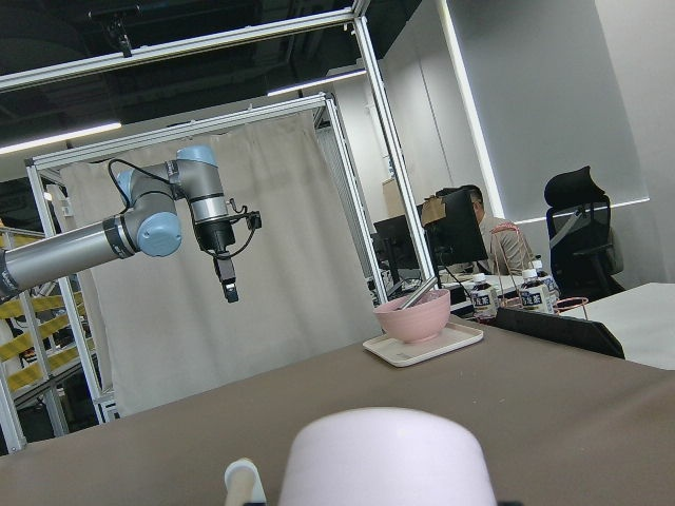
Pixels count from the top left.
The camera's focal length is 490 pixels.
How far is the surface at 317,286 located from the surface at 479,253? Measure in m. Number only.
0.72
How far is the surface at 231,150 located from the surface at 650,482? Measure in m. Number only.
1.80
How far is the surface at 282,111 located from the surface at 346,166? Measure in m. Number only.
0.35
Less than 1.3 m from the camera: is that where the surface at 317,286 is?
no
